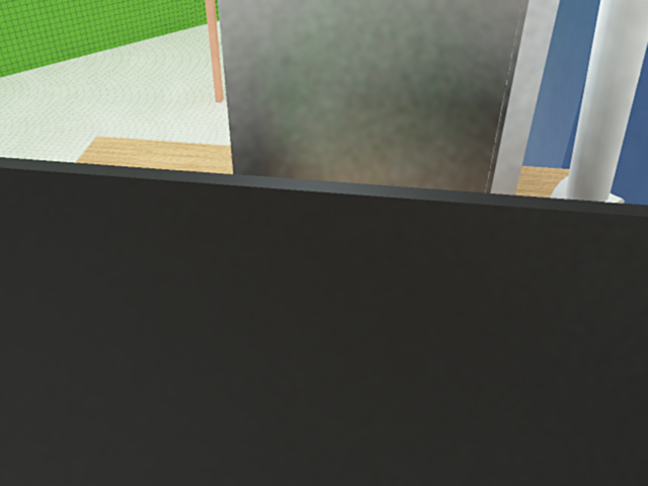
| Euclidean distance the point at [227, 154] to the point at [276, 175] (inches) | 14.4 |
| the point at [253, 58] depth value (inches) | 37.7 |
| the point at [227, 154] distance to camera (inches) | 55.0 |
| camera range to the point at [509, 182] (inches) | 41.1 |
